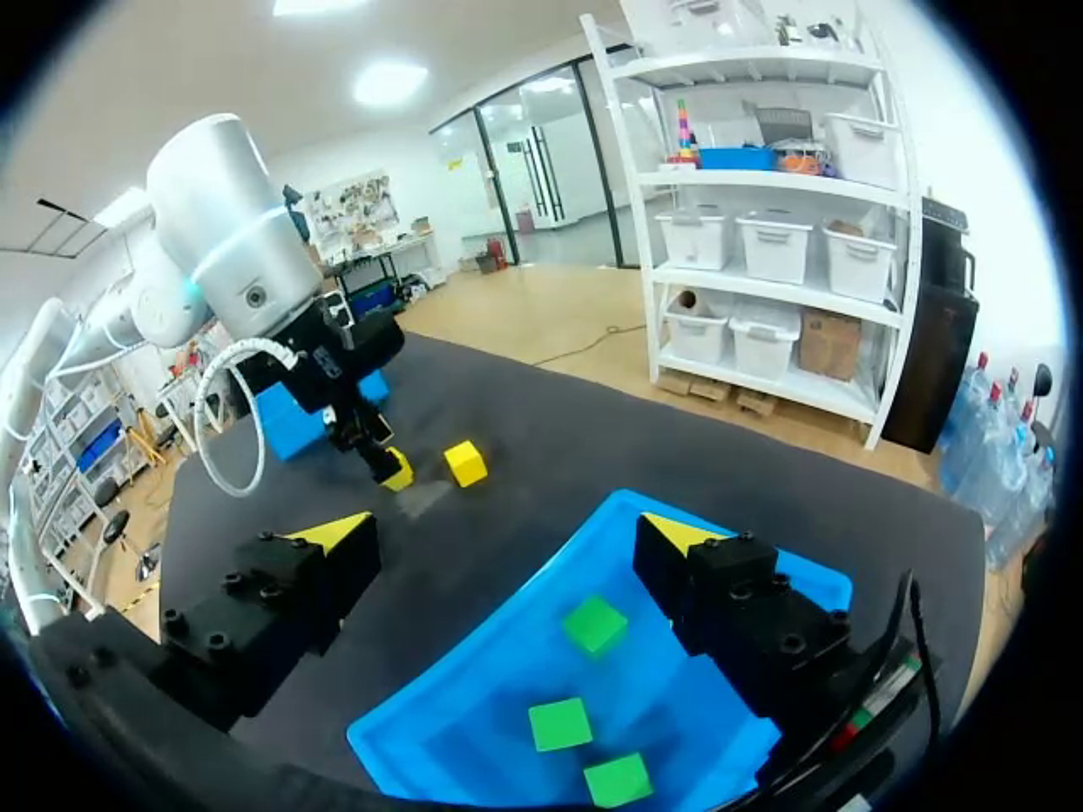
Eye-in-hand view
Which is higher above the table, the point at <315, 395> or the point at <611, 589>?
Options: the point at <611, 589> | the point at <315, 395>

the point at <315, 395>

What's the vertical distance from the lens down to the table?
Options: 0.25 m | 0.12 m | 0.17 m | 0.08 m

0.25 m

